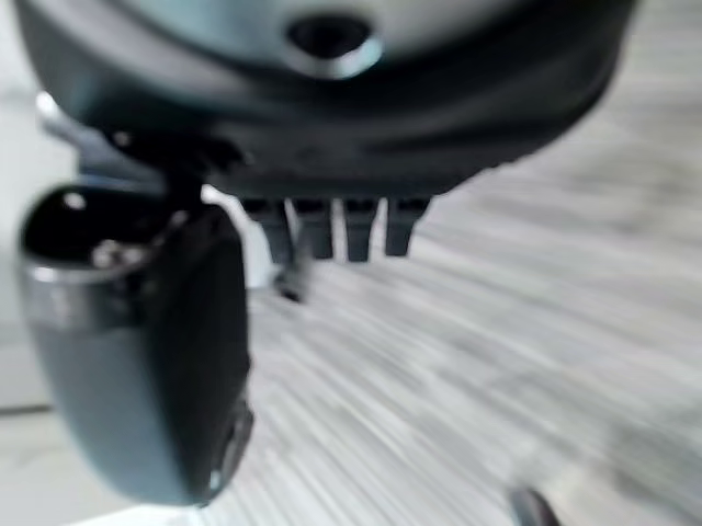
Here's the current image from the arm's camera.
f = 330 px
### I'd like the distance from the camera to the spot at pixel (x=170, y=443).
75 millimetres

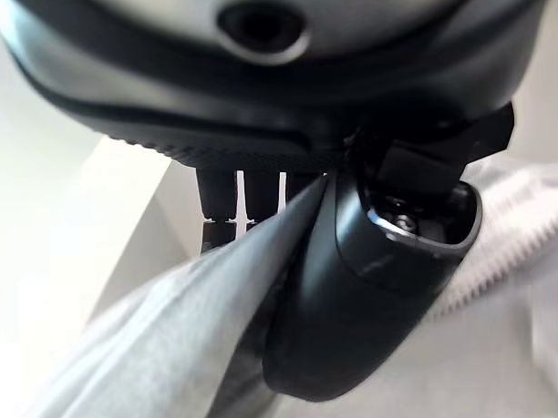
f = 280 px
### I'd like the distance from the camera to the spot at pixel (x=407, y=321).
69 millimetres

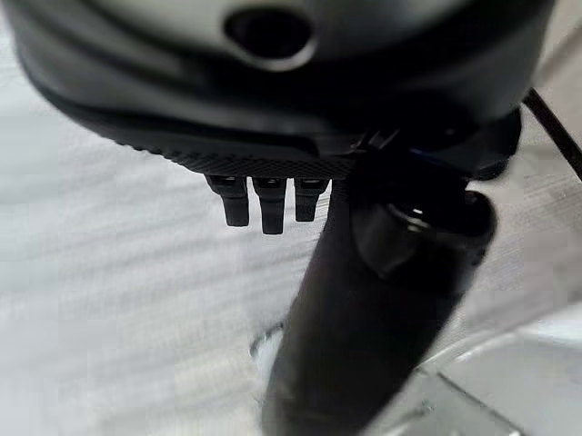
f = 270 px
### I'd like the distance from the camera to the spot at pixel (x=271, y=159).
74 millimetres

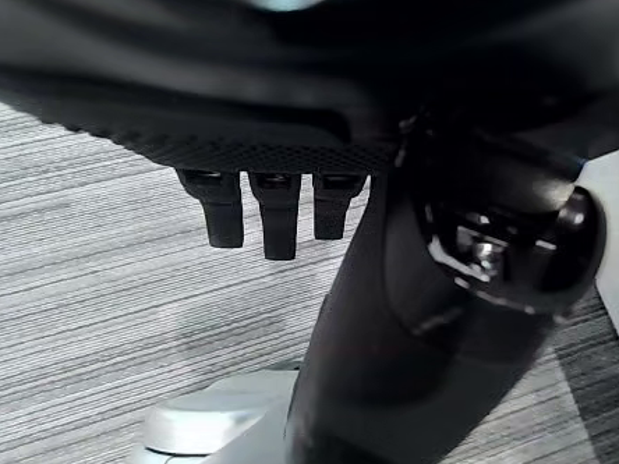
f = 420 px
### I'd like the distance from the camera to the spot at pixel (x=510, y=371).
72 millimetres

